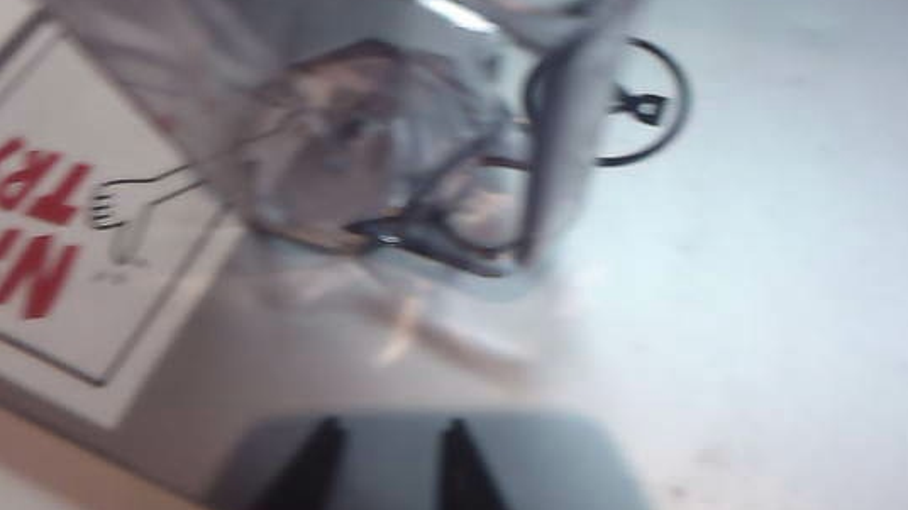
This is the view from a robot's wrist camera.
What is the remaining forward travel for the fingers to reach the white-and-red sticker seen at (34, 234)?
78mm

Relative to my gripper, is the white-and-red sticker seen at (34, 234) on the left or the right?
left

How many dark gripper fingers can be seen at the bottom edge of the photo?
There are two dark gripper fingers at the bottom edge.

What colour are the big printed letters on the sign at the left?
Red

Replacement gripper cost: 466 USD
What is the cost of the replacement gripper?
466 USD

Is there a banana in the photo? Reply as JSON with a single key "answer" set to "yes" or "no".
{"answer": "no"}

